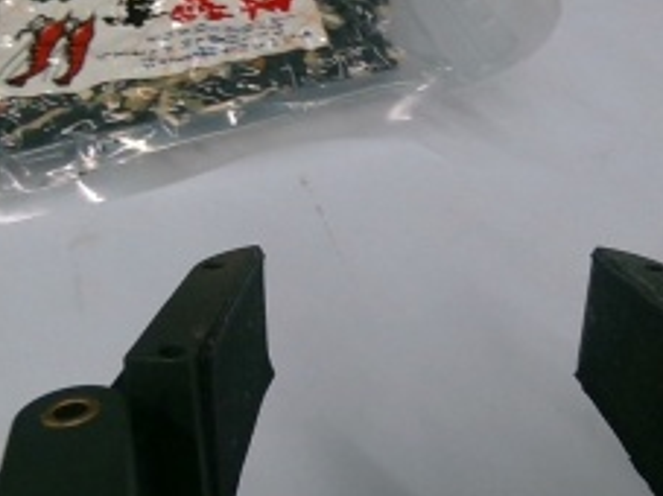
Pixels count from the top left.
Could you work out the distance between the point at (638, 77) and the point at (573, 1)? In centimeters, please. 5.2 cm
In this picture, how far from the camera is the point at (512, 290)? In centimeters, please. 17.7 cm
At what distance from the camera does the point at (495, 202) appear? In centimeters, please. 19.8 cm
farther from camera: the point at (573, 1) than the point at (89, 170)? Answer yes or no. Yes
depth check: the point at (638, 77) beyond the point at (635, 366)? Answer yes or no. Yes
